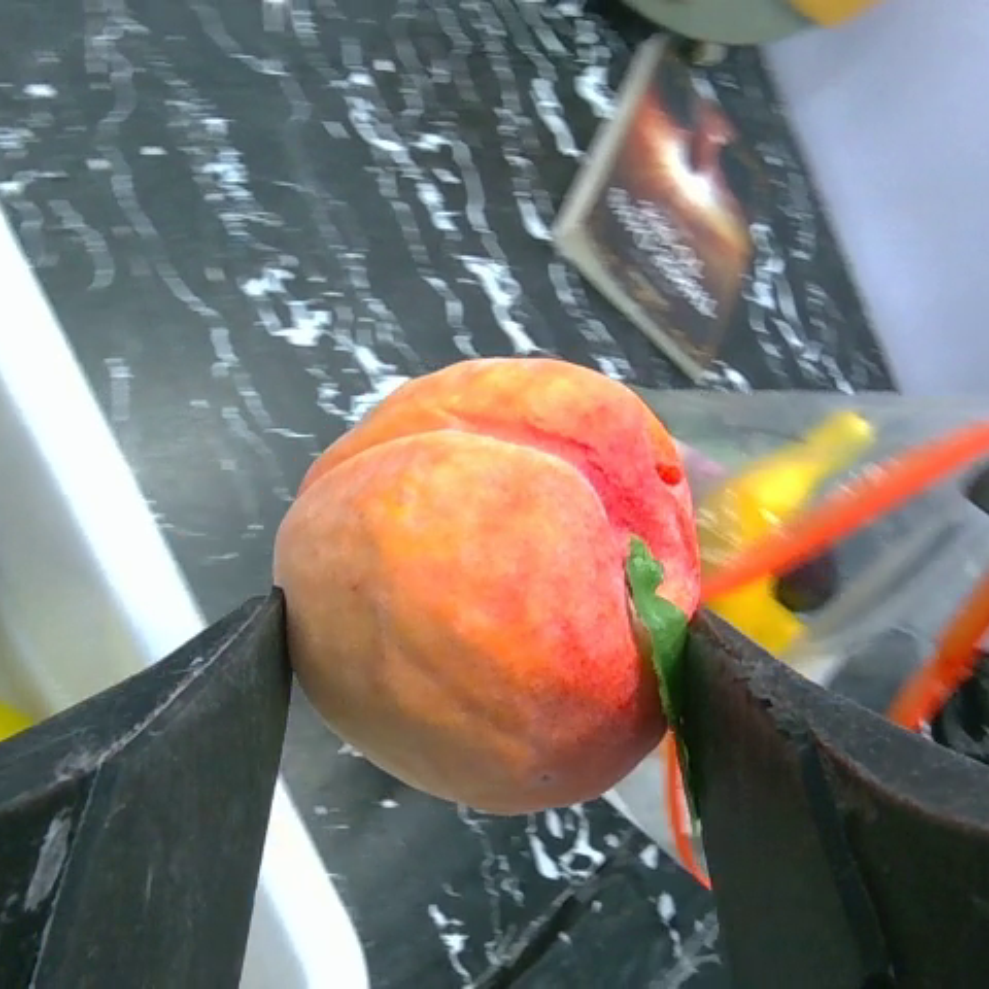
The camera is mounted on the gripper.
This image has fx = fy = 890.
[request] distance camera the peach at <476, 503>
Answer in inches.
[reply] It's about 4.8 in away.
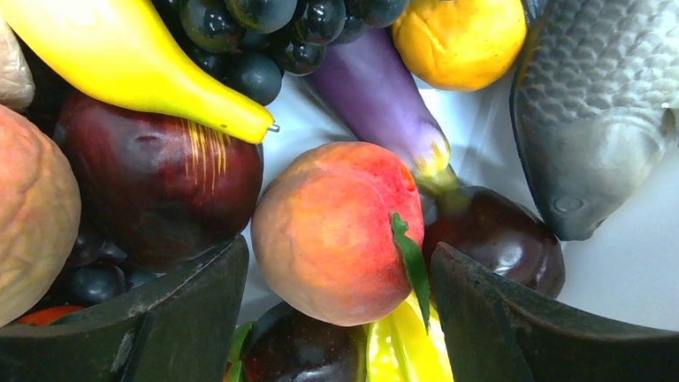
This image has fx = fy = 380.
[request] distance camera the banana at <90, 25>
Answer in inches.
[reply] It's about 3.6 in away.
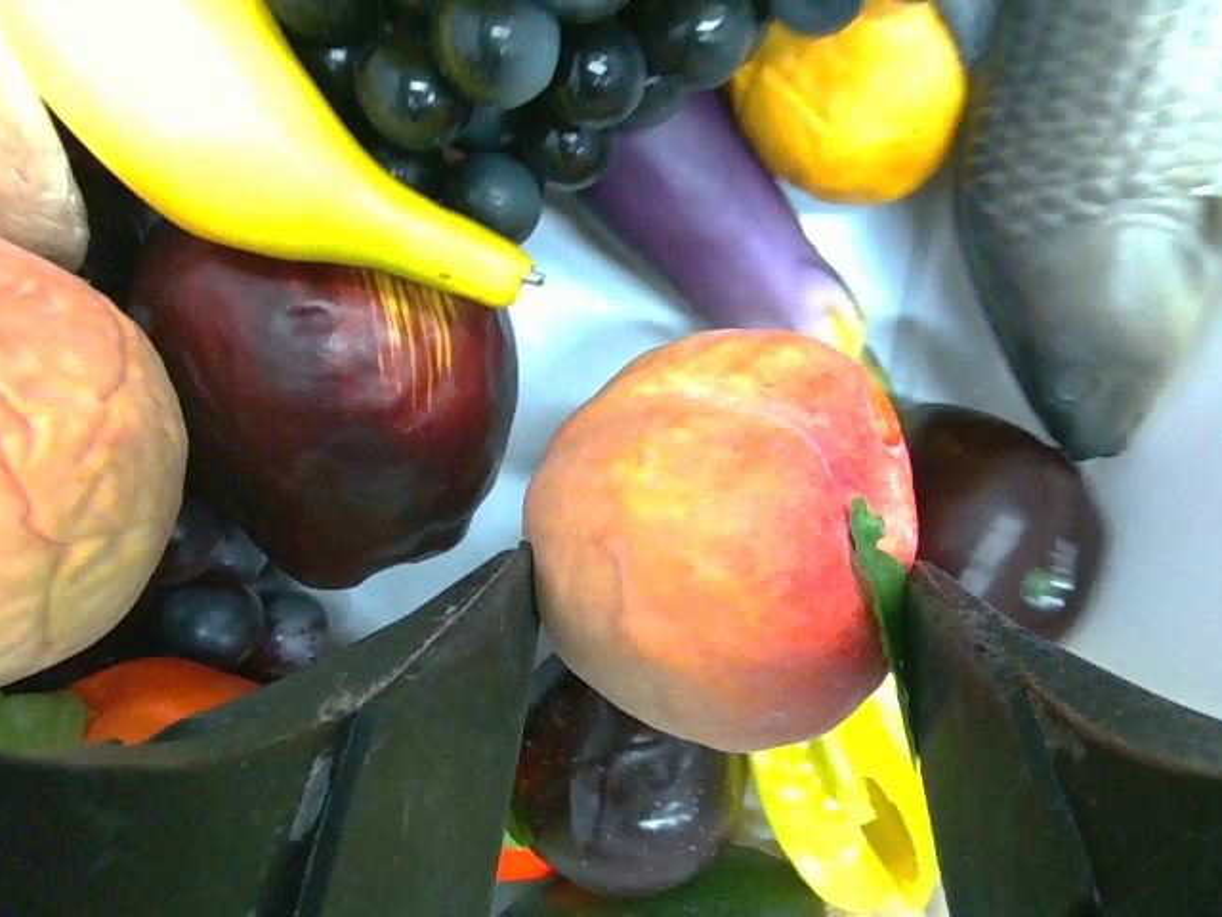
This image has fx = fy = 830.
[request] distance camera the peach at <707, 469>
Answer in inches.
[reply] It's about 4.8 in away.
